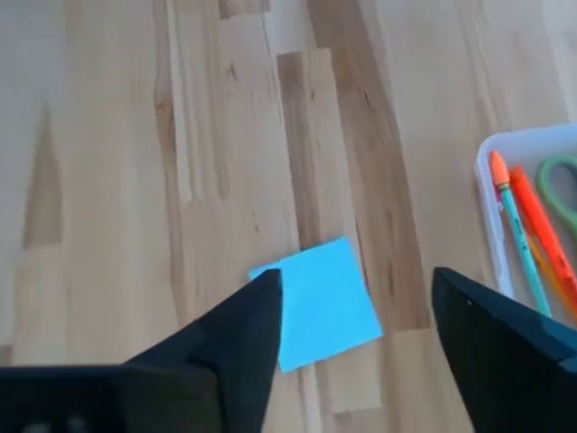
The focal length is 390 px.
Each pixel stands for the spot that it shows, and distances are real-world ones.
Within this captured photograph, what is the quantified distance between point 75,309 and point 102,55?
209mm

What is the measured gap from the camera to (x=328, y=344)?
277 mm

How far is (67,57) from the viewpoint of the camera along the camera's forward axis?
0.347 metres

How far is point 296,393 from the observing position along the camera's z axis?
27.8cm

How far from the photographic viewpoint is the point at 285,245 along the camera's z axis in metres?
0.296

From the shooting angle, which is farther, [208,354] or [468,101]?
[468,101]

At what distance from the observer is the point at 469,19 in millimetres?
307

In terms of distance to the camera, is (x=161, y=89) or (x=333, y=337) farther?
(x=161, y=89)

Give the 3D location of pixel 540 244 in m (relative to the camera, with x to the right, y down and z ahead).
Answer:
(0.183, 0.021, 0.267)

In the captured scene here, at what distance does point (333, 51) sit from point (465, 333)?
0.935 feet

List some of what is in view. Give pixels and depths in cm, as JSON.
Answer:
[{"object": "orange pencil", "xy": [549, 250], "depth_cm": 26.0}]

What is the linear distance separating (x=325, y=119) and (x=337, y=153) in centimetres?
2.9

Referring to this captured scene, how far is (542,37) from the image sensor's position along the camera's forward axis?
296 mm

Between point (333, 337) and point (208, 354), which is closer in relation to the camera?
point (208, 354)

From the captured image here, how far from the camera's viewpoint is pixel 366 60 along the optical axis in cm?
31.2

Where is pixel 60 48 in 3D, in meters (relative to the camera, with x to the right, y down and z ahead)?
(-0.193, -0.143, 0.350)

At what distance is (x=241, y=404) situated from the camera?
7.1 centimetres

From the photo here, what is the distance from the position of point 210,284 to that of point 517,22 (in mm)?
322
